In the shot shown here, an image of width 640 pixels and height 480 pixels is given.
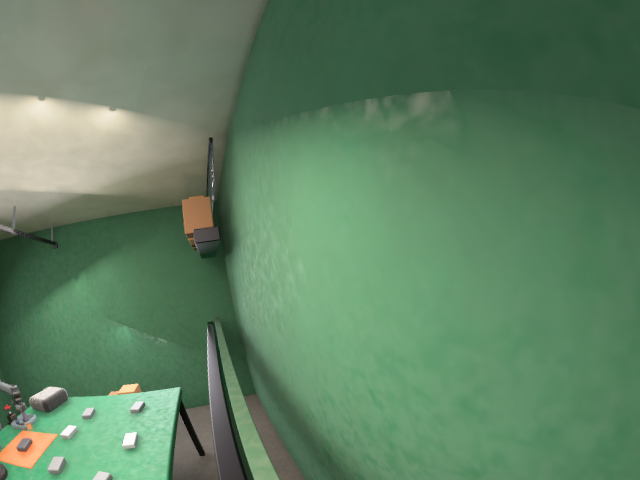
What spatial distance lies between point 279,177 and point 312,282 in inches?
12.78

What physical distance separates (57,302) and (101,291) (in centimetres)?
79.3

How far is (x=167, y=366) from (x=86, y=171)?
2489mm

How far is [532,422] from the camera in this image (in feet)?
0.49

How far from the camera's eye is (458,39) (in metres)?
0.18

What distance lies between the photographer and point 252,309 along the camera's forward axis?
1.60 m

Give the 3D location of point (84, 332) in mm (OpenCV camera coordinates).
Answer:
(-3053, 1199, 2158)

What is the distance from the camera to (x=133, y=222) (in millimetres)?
2681

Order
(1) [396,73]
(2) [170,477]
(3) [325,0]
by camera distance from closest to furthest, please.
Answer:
(1) [396,73] → (3) [325,0] → (2) [170,477]

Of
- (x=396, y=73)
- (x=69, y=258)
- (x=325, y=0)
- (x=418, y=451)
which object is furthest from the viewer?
(x=69, y=258)

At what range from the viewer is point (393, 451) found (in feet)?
1.24

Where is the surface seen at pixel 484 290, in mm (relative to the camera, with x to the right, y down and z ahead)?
(167, 51, 219)

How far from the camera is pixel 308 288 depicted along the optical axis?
64.5cm

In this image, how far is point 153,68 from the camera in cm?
82.0

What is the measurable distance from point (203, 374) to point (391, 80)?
3.57 metres

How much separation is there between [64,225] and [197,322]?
2.34 meters

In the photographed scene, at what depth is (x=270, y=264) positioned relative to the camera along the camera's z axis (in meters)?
0.96

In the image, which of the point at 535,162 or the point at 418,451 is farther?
the point at 418,451

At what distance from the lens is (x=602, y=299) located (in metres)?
0.11

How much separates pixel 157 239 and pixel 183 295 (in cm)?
78.8

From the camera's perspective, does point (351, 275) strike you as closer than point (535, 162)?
No

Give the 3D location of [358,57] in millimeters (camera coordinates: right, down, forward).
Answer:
(61, -287, 329)

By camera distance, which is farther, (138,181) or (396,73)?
(138,181)
